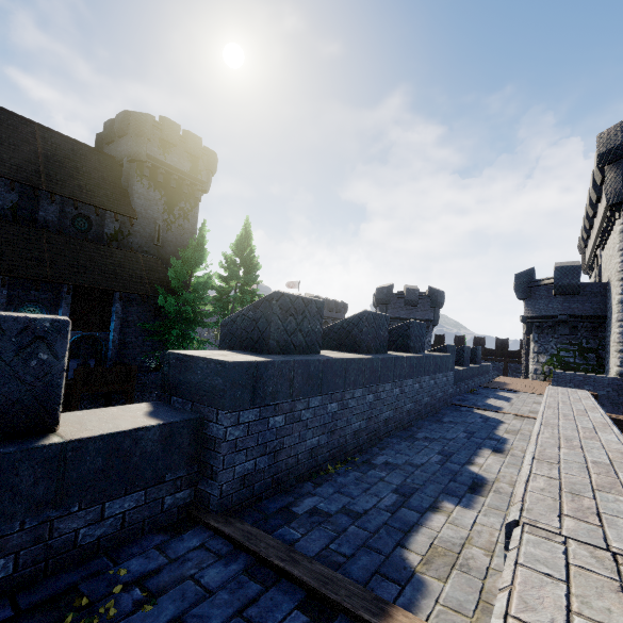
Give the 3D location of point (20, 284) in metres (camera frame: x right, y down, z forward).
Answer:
(-16.31, -1.47, 19.19)

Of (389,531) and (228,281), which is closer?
(389,531)

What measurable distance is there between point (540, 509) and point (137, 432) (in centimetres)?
328

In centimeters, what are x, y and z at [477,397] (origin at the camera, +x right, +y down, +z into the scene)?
(660, 344, 1349)

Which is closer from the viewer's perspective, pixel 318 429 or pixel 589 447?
pixel 589 447

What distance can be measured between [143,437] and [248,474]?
1.32 m

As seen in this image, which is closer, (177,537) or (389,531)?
(177,537)

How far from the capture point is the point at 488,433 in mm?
8051

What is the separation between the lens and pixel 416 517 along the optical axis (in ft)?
13.1

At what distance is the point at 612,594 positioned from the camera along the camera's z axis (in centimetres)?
148

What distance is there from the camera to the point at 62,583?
8.54 ft

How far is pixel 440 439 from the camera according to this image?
7.35 m

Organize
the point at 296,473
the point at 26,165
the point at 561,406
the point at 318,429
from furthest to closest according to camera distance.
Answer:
the point at 26,165
the point at 561,406
the point at 318,429
the point at 296,473

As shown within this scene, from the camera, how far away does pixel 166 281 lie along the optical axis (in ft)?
87.3

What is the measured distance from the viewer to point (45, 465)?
263 cm

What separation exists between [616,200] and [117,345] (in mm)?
30193

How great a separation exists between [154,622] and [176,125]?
33.4 meters

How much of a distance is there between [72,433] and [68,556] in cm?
97

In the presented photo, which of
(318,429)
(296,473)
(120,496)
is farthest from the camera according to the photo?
(318,429)

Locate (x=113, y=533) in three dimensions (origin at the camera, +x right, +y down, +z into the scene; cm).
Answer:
(-178, 199, 306)

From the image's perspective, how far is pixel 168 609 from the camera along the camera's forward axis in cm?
244

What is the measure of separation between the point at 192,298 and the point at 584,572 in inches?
917

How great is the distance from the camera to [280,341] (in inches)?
208
